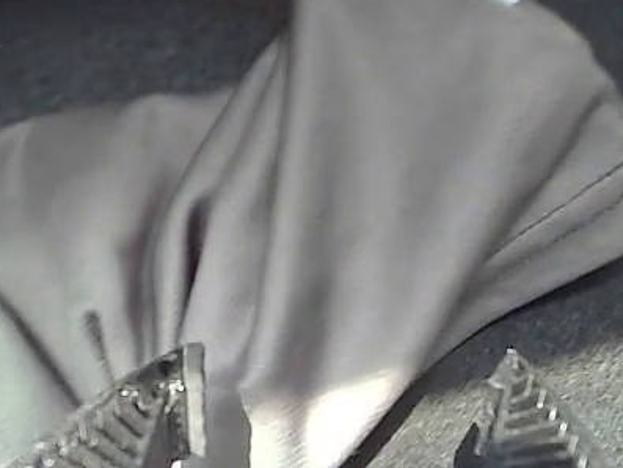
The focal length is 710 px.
[request] Find the distance between the spot at pixel [526, 170] and the camera. Use cm. Leave out the unit.
[reply] 15.4
[request] Camera-wise, the spot at pixel [451, 445] or the spot at pixel [383, 101], which is closer?
[reply] spot at pixel [383, 101]
[request] Less than 40 centimeters from the camera: is that where the spot at pixel [422, 379] is? Write 1 for yes and 0 for no.
[reply] 1
[request] what is distance of the spot at pixel [171, 164] to the camera
Use cm. Leave out the unit.
[reply] 17.2
[request] Say how far the spot at pixel [383, 101] is from the spot at pixel [451, 445]. Use cm. Leave out the unit.
[reply] 8.6
